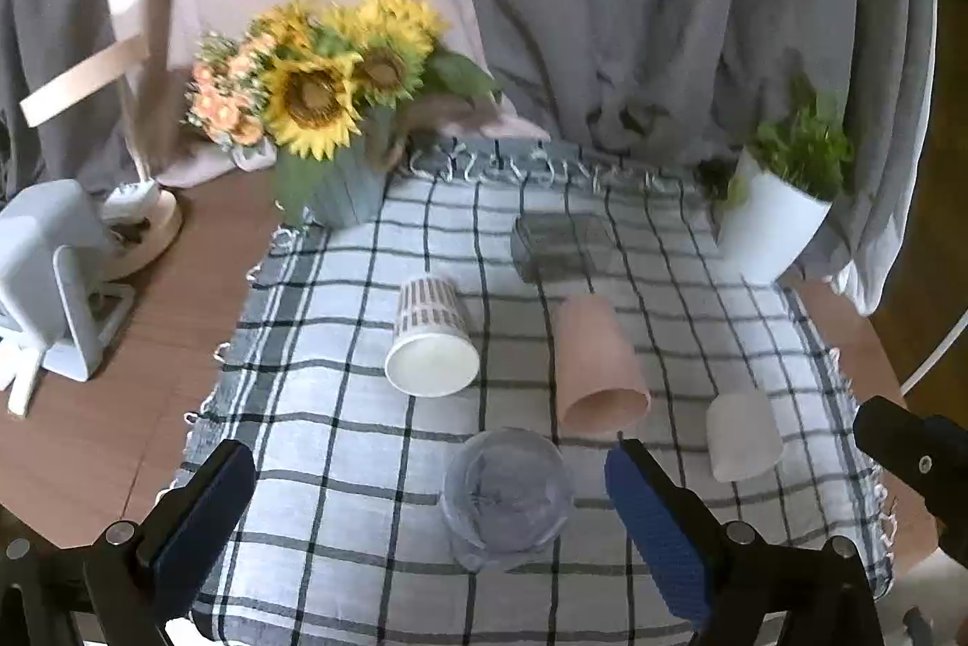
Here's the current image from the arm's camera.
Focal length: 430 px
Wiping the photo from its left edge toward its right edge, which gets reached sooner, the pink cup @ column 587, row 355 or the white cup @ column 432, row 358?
the white cup
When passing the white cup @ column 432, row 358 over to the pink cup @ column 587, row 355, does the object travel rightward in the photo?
yes
